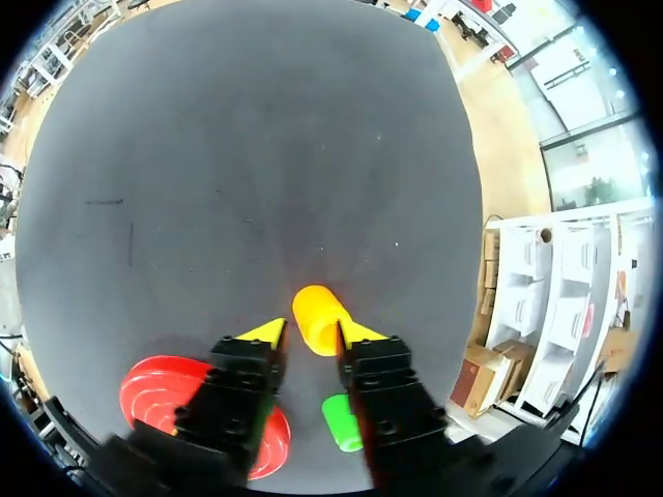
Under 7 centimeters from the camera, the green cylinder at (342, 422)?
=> No
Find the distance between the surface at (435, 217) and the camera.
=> Approx. 16.9 centimeters
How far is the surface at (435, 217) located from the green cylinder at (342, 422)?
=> Approx. 18.5 centimeters
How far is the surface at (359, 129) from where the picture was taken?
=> Approx. 16.0 centimeters
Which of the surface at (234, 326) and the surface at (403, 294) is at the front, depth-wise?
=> The surface at (234, 326)
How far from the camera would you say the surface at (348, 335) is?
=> Approx. 9.0 centimeters
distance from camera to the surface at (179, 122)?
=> Approx. 13.4 centimeters
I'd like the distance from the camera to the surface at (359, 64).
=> Approx. 16.1 centimeters
